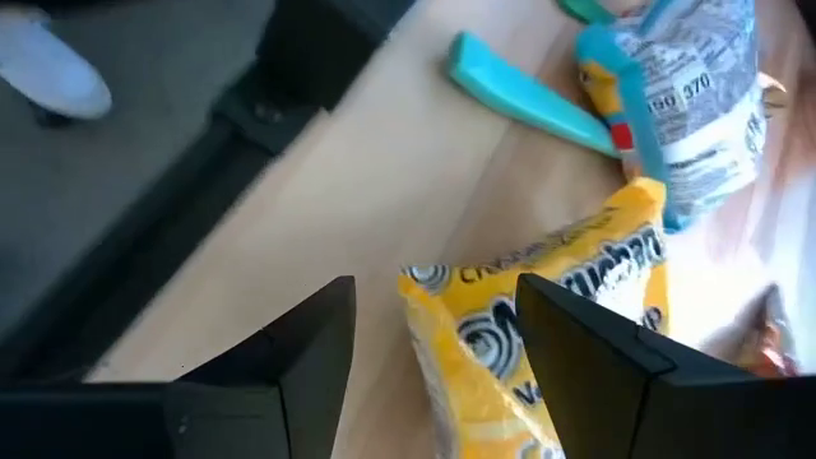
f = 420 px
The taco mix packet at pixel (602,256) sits 6 cm from the gripper's fingertips.
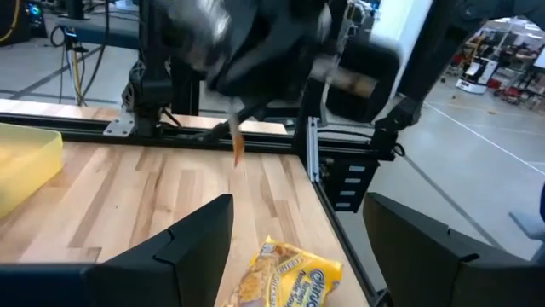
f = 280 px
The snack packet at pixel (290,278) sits 27 cm from the gripper's fingertips.
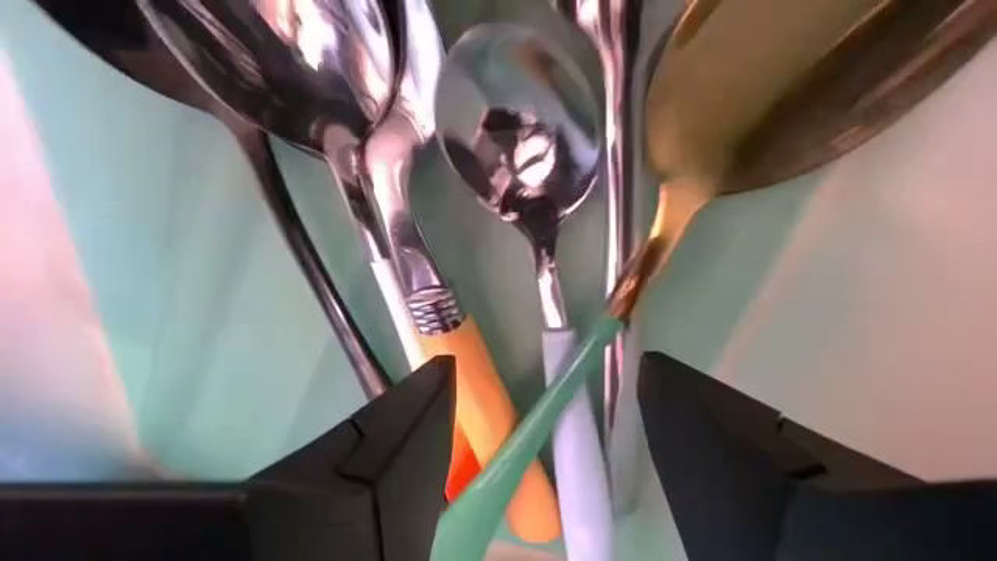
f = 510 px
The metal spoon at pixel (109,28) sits 10 cm from the gripper's fingertips.
